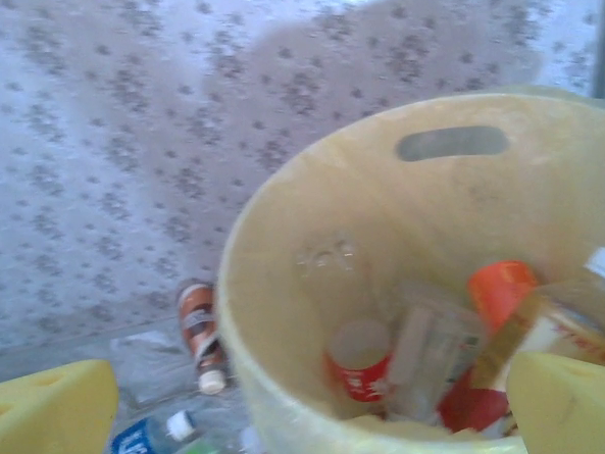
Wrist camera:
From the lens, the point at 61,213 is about 0.55 m away.
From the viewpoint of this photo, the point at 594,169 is 0.26 m away.
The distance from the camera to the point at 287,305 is 0.32 m.
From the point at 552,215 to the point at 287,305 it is 0.22 m.
